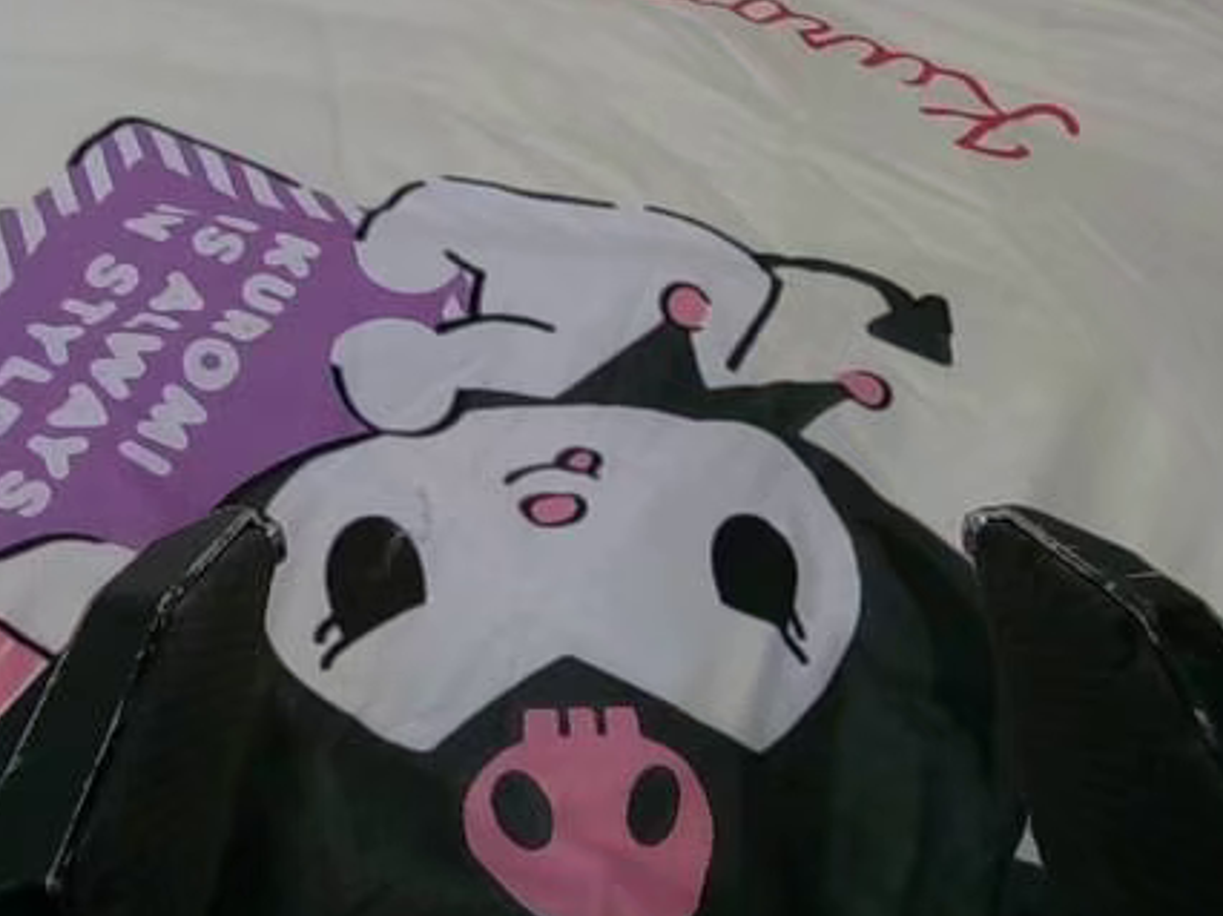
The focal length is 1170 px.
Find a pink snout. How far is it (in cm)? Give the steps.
Pixel: (589, 819)
Edge pixels: (519, 904), (669, 754)
Size in pixels = sqrt((669 - 519)^2 + (904 - 754)^2) = 212 px
True size ≈ 3.2 cm
Distance = focal length * true size / size in pixels = 1170 * 3.2 / 212 = 17.7 cm
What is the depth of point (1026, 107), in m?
0.32
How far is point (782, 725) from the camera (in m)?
0.19
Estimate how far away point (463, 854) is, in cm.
16.4
